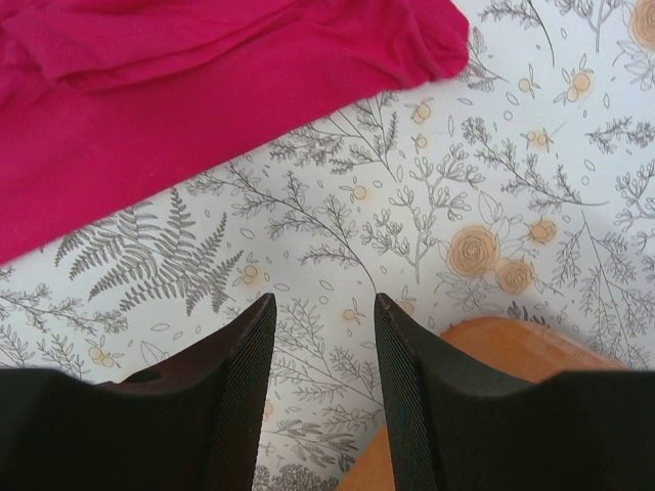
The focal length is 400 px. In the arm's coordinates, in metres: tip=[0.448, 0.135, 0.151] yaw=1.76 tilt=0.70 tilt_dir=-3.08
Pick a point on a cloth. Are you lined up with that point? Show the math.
Cloth: at (128, 96)
Going straight down, the gripper lands at: (305, 241)
Gap right in the image ≈ -0.108 m
Gap up in the image ≈ 0.094 m
Image right, in the arm's axes = (cos(yaw), sin(yaw)) = (cos(1.76), sin(1.76)) = (-0.188, 0.982)
Image up, in the arm's axes = (-sin(yaw), cos(yaw)) = (-0.982, -0.188)
Move = gap right · image right + gap up · image up = -0.108 · (-0.188, 0.982) + 0.094 · (-0.982, -0.188) = (-0.072, -0.124) m
Target = tip + move = (0.448, 0.135) + (-0.072, -0.124) = (0.376, 0.011) m
Distance to move = √((-0.072)² + (-0.124)²) = 0.143 m
Lined up (within 0.02 m)? 0.143 ≥ 0.02, so no
